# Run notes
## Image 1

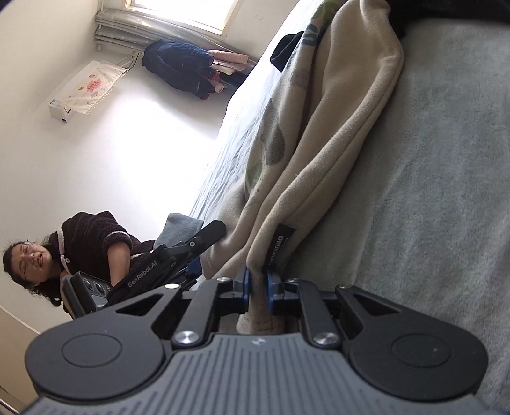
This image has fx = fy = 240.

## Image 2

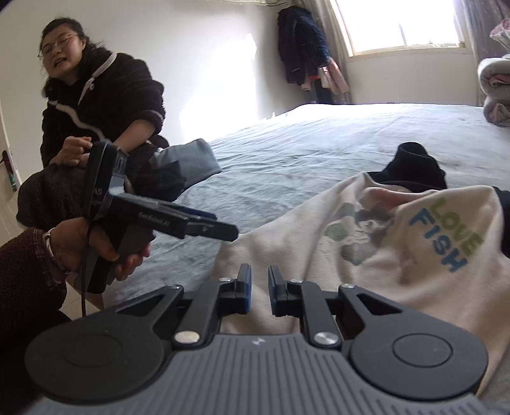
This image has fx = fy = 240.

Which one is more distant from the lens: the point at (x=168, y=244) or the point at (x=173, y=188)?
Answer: the point at (x=173, y=188)
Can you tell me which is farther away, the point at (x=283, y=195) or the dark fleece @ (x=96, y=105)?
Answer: the dark fleece @ (x=96, y=105)
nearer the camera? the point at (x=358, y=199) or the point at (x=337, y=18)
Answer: the point at (x=358, y=199)
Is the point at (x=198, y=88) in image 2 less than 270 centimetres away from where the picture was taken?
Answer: yes
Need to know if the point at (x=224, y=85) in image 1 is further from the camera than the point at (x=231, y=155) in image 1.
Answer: yes
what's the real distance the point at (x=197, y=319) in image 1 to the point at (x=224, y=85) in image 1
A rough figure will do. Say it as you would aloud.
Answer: two hundred eighty-four centimetres
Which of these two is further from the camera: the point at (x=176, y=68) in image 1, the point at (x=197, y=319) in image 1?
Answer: the point at (x=176, y=68) in image 1
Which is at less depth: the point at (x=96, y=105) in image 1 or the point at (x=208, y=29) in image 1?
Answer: the point at (x=96, y=105) in image 1
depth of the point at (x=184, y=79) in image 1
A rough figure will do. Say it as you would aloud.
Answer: two hundred twenty-one centimetres
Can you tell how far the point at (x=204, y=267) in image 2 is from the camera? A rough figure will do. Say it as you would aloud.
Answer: thirty-one centimetres
